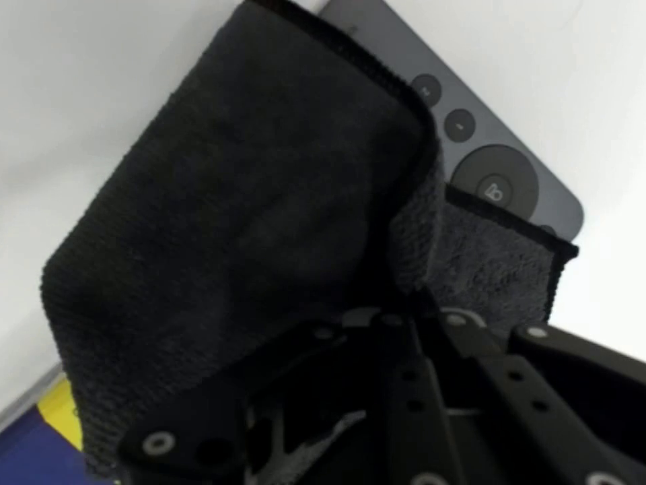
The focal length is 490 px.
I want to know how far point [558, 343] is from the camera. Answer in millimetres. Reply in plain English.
Seen from the camera, point [558, 343] lies at a depth of 118 mm.
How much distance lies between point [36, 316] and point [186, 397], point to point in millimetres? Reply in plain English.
The direct distance between point [36, 316] and point [186, 397] works out to 131 mm.
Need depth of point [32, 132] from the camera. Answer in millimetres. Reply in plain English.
Point [32, 132] is at a depth of 181 mm.
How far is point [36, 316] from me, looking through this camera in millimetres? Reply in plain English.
From the look of it, point [36, 316] is 193 mm from the camera.
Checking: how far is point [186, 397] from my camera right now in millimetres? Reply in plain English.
From the look of it, point [186, 397] is 96 mm from the camera.
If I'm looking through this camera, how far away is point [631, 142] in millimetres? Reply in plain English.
Seen from the camera, point [631, 142] lies at a depth of 220 mm.
